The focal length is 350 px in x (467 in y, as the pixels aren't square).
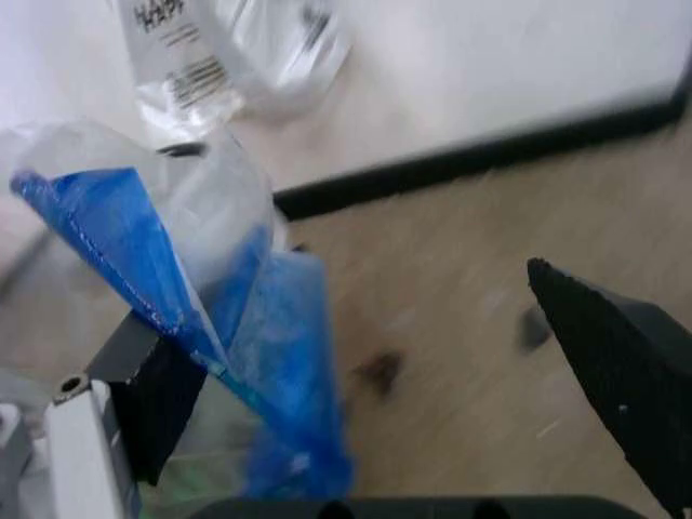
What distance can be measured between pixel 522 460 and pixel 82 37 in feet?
2.148

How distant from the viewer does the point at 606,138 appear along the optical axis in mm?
476

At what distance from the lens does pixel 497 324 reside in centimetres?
39.7

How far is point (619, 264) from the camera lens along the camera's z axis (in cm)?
38.3

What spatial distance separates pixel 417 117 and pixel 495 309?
0.743 feet

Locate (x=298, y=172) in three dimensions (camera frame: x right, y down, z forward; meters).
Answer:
(-0.069, -0.109, 0.573)

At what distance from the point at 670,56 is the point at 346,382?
1.623ft

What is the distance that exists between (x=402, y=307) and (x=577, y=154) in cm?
29.4

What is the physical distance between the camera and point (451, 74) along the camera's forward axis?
0.456m

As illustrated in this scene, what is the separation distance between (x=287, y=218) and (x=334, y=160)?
130 millimetres

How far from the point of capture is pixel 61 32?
0.474m

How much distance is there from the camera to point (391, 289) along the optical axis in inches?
19.17

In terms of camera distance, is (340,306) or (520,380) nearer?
(520,380)

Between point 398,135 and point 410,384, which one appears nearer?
point 410,384

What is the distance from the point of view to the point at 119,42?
0.474 metres

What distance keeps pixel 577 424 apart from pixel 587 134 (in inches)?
12.45

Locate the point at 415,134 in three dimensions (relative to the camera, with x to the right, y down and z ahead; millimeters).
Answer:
(109, -139, 512)

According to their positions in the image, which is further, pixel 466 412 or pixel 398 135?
pixel 398 135

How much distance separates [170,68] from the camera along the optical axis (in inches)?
16.92

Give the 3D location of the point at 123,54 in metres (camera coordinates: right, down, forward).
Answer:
(-0.301, -0.215, 0.483)

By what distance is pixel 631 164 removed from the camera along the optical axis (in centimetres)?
44.3
